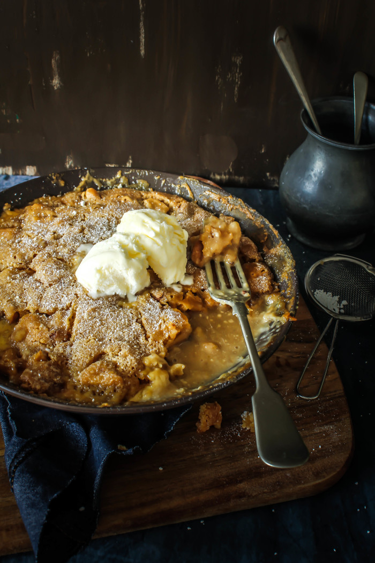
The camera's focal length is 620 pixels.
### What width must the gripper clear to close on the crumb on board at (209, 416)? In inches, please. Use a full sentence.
Edge to edge, the crumb on board at (209, 416) spans 0.8in.

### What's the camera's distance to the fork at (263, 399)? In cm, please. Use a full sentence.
Relative to the camera, the fork at (263, 399) sits at a depth of 40.3cm.

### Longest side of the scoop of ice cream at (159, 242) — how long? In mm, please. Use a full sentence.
The longest measurement of the scoop of ice cream at (159, 242) is around 72mm.

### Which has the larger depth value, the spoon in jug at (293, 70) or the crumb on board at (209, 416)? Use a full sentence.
Between the spoon in jug at (293, 70) and the crumb on board at (209, 416), the greater distance from the camera belongs to the spoon in jug.

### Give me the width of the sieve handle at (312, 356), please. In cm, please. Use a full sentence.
The breadth of the sieve handle at (312, 356) is about 1.8cm.

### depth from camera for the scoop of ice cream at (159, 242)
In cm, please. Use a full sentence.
Along the camera's viewing axis, the scoop of ice cream at (159, 242) is 48.9cm out.

